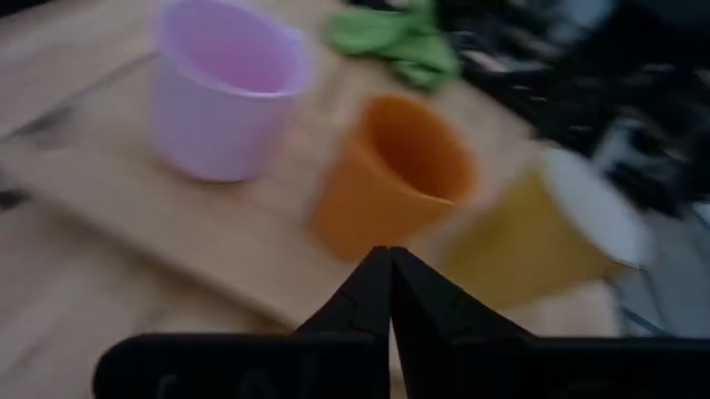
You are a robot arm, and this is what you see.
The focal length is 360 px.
How much distance separates the camera from the spot at pixel (448,135)? Round it. Say it as you would aloud. Ten inches.
Checking: how far is the spot at pixel (242,159) from my camera right now? Round it. Say it as you would aloud. Nine inches.
how far is it the spot at pixel (321,157) to the spot at pixel (501,251)
Round it. Say it as you would aloud. Six inches.
